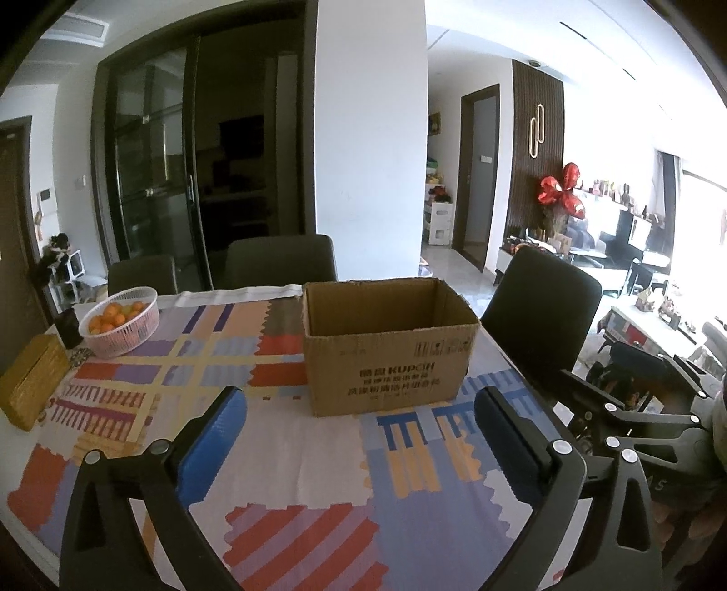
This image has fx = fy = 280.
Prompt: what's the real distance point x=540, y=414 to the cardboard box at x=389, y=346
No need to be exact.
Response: 12 in

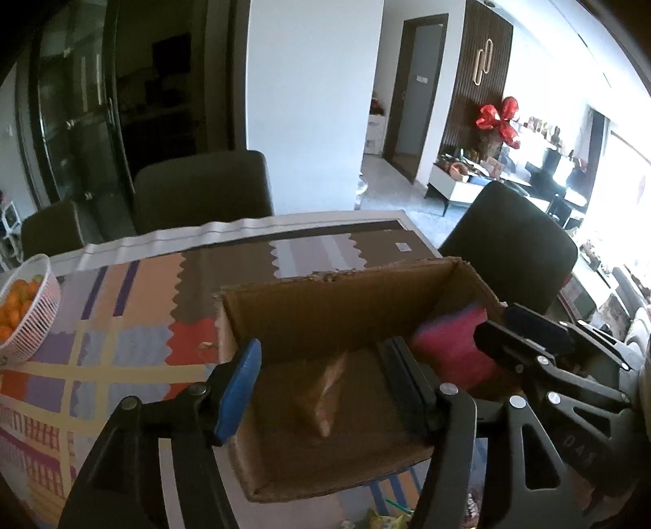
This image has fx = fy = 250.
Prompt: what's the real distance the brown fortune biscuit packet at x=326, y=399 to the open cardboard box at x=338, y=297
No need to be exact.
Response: 5 in

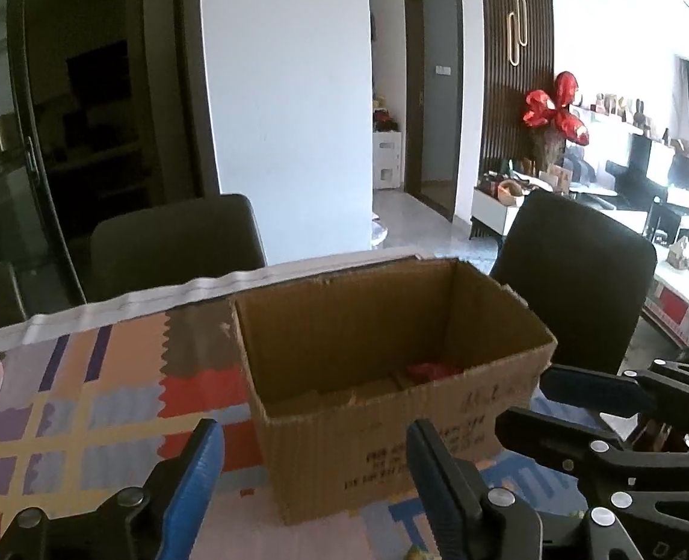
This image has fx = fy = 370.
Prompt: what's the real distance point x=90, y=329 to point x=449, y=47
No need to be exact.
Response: 126 in

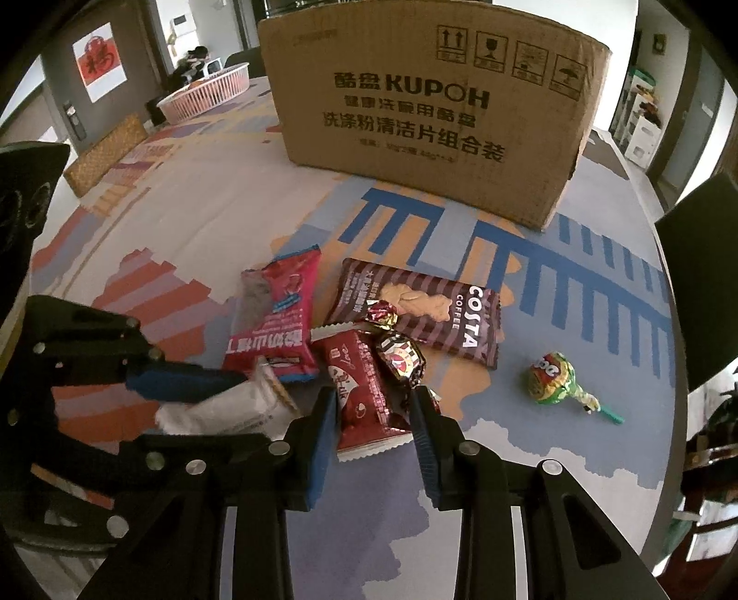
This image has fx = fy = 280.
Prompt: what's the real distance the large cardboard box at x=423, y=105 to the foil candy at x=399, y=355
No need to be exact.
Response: 6 in

